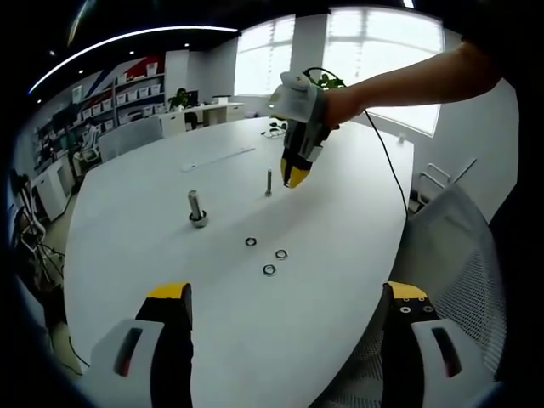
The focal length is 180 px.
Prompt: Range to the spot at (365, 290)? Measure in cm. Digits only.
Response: 22.2

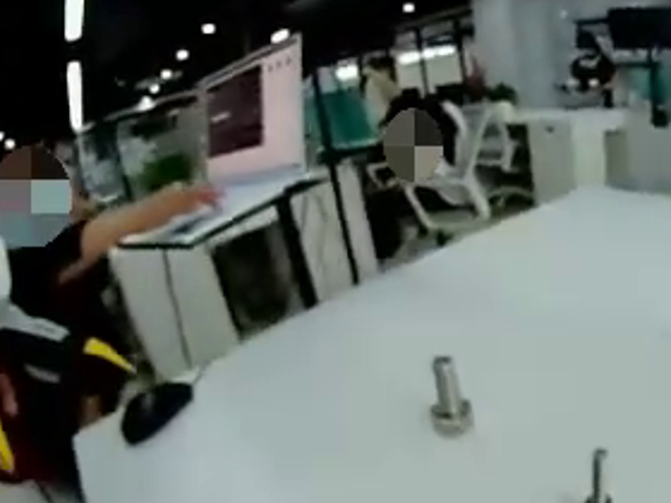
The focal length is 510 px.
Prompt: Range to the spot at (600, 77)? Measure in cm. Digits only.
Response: 345.5

